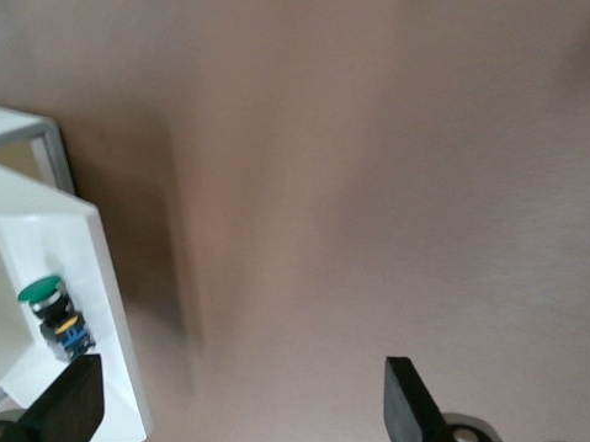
**Question:** what's the gap in depth from point [242, 154] to point [272, 433]
(Unit: centimetres)
**Answer:** Just about 13.7 centimeters.

**Question:** Compute the norm of the vector from the button near [57, 315] to point [75, 10]. (Unit: centimetres)
**Answer:** Just about 27.0 centimeters.

**Question:** Tell me: point [211, 123] or point [375, 201], which is nearer the camera?
**Answer:** Point [375, 201] is nearer the lens.

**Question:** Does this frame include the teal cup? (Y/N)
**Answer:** N

